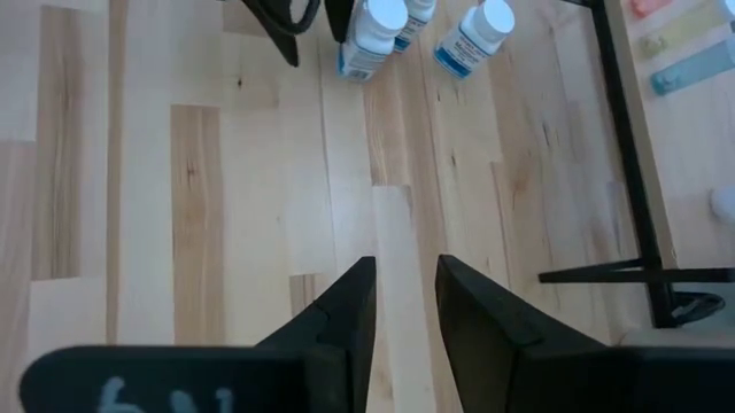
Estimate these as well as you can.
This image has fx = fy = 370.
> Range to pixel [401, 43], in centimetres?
About 39.9 cm.
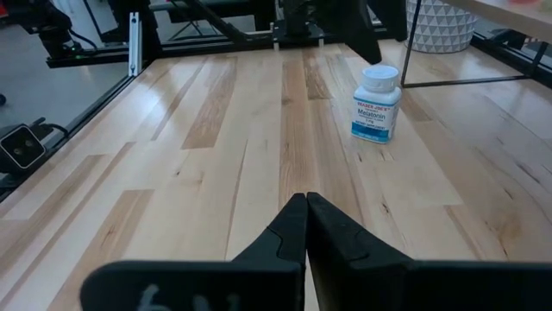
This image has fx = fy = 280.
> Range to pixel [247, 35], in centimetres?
About 68.7 cm.
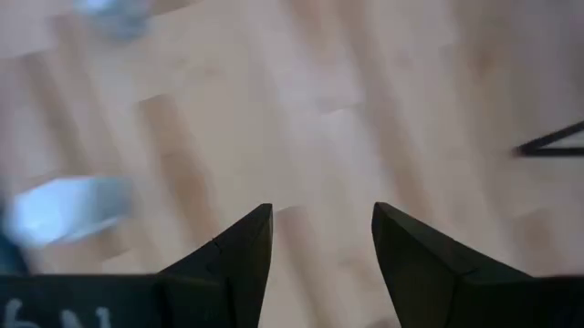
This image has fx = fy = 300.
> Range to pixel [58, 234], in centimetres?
About 22.3 cm.
